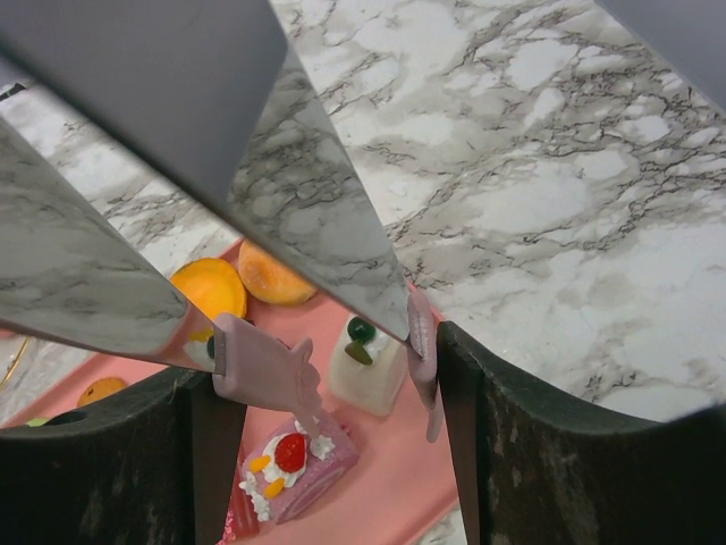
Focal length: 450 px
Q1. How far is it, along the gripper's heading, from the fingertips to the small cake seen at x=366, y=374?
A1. 3.0 centimetres

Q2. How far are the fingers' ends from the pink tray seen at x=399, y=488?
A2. 14.4 centimetres

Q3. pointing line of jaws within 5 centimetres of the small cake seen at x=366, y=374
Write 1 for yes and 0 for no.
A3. 0

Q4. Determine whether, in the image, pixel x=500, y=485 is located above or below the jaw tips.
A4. below

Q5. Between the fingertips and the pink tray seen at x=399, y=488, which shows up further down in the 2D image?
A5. the pink tray seen at x=399, y=488

